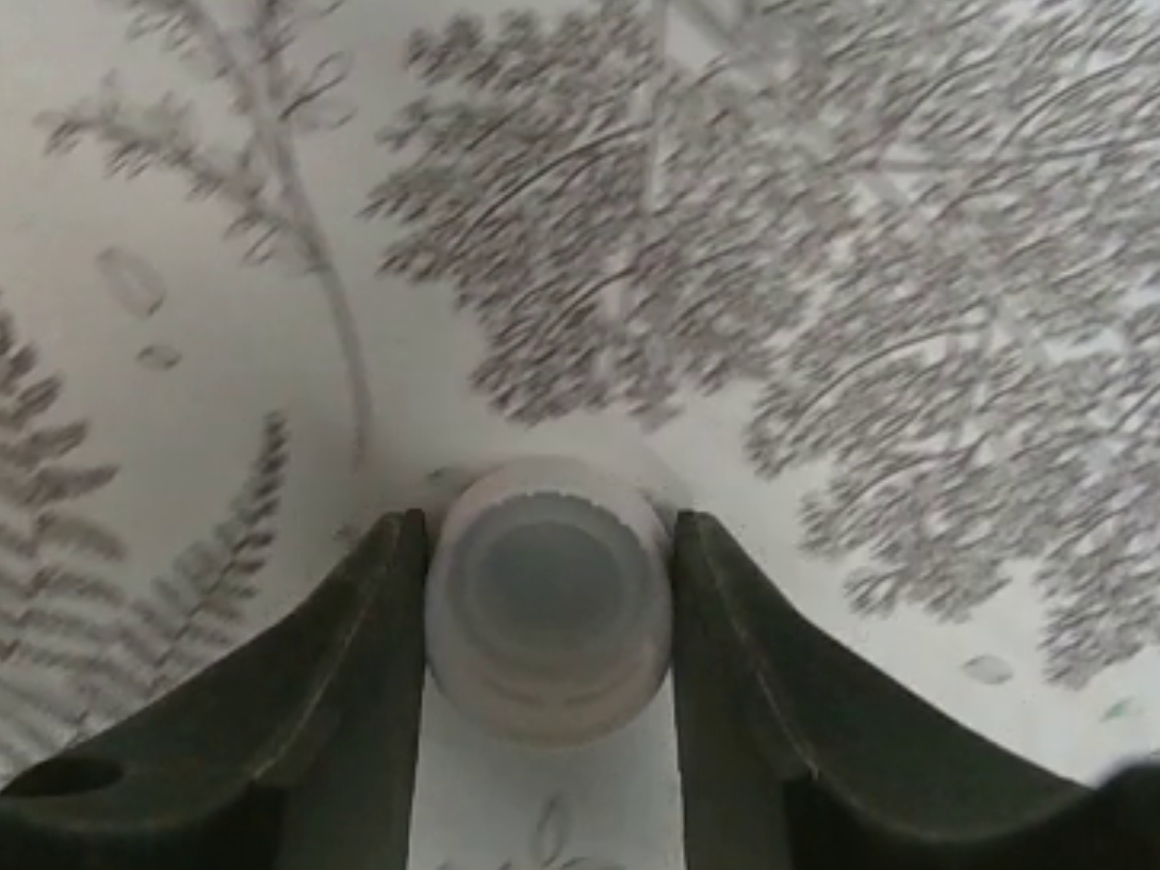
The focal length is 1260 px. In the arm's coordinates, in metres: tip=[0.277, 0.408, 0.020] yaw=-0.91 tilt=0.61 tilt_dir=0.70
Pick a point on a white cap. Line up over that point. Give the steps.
White cap: pixel (551, 548)
Where the gripper would land: (551, 546)
Offset right in the image ≈ 0.001 m
Offset up in the image ≈ 0.001 m
Image right, in the arm's axes = (cos(yaw), sin(yaw)) = (cos(-0.91), sin(-0.91)) = (0.614, -0.790)
Image up, in the arm's axes = (-sin(yaw), cos(yaw)) = (0.790, 0.614)
Move = offset right * image right + offset up * image up = 0.001 * (0.614, -0.790) + 0.001 * (0.790, 0.614) = (0.001, 0.000) m
New position = tip + move = (0.277, 0.408) + (0.001, 0.000) = (0.278, 0.408) m
Distance to move = sqrt(0.001^2 + 0.000^2) = 0.001 m
Lined up before moving (within 0.02 m)? 0.001 < 0.02, so yes
